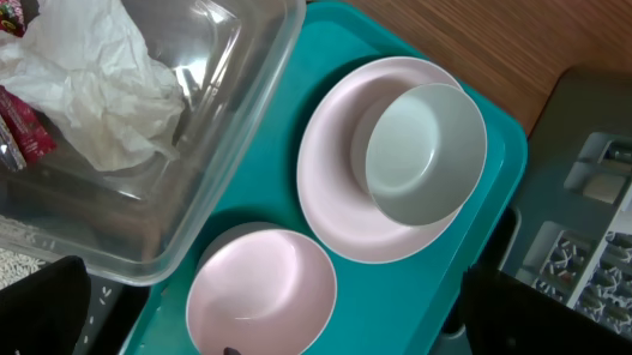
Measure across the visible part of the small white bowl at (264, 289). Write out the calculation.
True size ~ 11.5 cm
Edges: (191, 289), (336, 289)
Size in pixels = 336 - 191 = 145 px
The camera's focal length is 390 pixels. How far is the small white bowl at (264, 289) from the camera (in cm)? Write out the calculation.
Distance = focal length * true size / size in pixels = 390 * 11.5 / 145 = 30.9 cm
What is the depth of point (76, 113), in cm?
24.0
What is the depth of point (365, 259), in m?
0.35
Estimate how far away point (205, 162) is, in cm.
29.8
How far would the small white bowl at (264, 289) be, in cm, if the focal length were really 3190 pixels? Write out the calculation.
Distance = focal length * true size / size in pixels = 3190 * 11.5 / 145 = 253.0 cm
